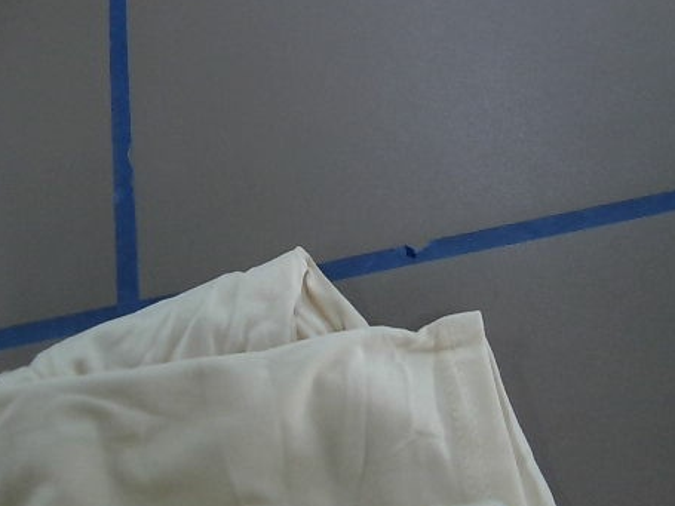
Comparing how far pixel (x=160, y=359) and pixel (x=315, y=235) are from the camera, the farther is pixel (x=315, y=235).
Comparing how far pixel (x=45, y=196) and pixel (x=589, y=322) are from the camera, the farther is pixel (x=45, y=196).
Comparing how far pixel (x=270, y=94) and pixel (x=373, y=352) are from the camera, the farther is pixel (x=270, y=94).
